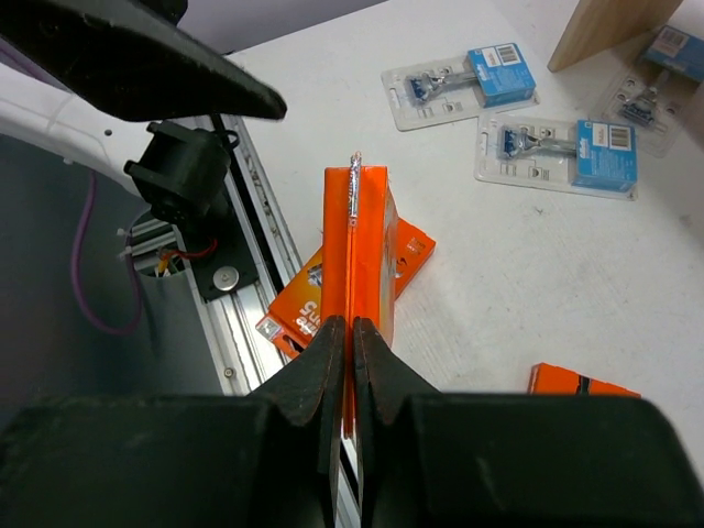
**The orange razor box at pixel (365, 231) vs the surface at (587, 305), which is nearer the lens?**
orange razor box at pixel (365, 231)

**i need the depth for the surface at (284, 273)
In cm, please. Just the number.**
50.8

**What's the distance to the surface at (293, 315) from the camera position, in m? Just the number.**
0.463

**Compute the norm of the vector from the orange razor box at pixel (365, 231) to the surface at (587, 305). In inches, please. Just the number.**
16.3

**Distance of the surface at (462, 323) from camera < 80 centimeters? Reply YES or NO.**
YES

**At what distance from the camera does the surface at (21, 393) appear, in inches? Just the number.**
18.4

